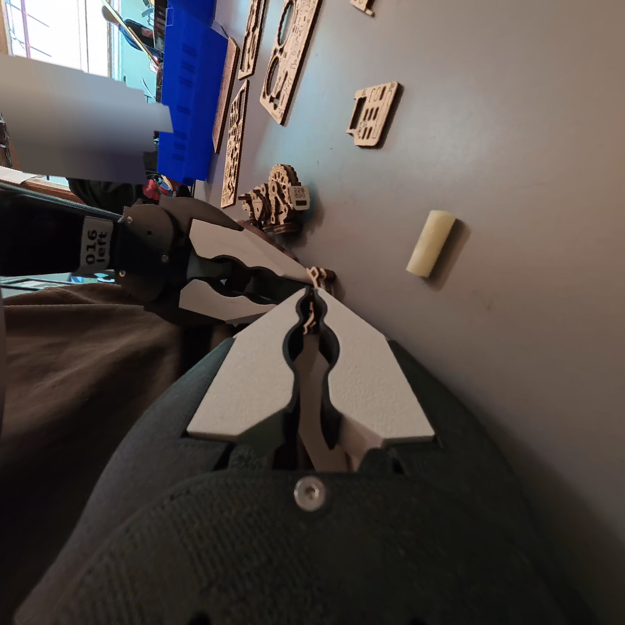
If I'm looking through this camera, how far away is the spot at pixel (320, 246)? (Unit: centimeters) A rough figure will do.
19 centimeters
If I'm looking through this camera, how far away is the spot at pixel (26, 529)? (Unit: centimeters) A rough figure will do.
18 centimeters
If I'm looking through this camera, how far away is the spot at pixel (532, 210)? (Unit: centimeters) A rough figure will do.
8 centimeters
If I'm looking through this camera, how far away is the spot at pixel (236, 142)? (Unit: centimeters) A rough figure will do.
40 centimeters
